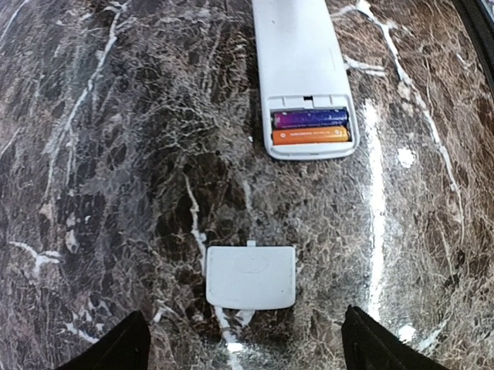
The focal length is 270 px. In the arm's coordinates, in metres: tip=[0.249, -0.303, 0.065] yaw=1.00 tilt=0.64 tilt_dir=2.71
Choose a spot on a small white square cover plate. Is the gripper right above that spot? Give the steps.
Small white square cover plate: pixel (248, 277)
Spot straight below the gripper: (254, 302)
Gap right in the picture ≈ -0.004 m
Gap up in the picture ≈ 0.013 m
Picture right, in the arm's axes = (cos(yaw), sin(yaw)) = (cos(1.00), sin(1.00)) = (0.540, 0.841)
Picture up, in the arm's axes = (-sin(yaw), cos(yaw)) = (-0.841, 0.540)
Move = gap right × picture right + gap up × picture up = -0.004 × (0.540, 0.841) + 0.013 × (-0.841, 0.540) = (-0.013, 0.004) m
Goal = tip + move = (0.249, -0.303) + (-0.013, 0.004) = (0.236, -0.299) m
Distance to move = √((-0.013)² + 0.004²) = 0.014 m
Lined up (within 0.02 m)? 0.014 < 0.02, so yes
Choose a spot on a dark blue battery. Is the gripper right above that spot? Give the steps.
Dark blue battery: pixel (309, 117)
Spot straight below the gripper: (254, 302)
Gap right in the picture ≈ 0.035 m
Gap up in the picture ≈ 0.100 m
Picture right, in the arm's axes = (cos(yaw), sin(yaw)) = (cos(1.00), sin(1.00)) = (0.540, 0.841)
Picture up, in the arm's axes = (-sin(yaw), cos(yaw)) = (-0.841, 0.540)
Move = gap right × picture right + gap up × picture up = 0.035 × (0.540, 0.841) + 0.100 × (-0.841, 0.540) = (-0.065, 0.083) m
Goal = tip + move = (0.249, -0.303) + (-0.065, 0.083) = (0.184, -0.220) m
Distance to move = √((-0.065)² + 0.083²) = 0.105 m
Lined up (within 0.02 m)? 0.105 ≥ 0.02, so no
